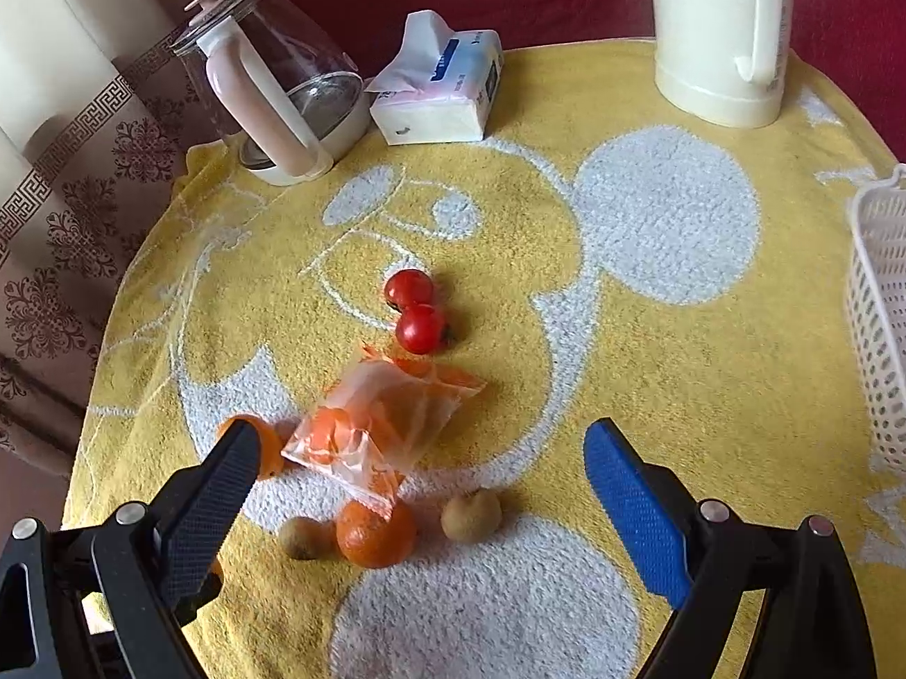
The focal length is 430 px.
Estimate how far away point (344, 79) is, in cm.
40.5
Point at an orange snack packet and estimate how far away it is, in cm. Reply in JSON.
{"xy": [386, 411], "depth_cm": 18.8}
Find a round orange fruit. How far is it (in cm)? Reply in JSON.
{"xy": [374, 543], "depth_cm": 16.8}
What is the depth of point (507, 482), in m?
0.194
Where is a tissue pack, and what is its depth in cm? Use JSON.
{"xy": [432, 98], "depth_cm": 30.8}
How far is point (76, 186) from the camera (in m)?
0.537
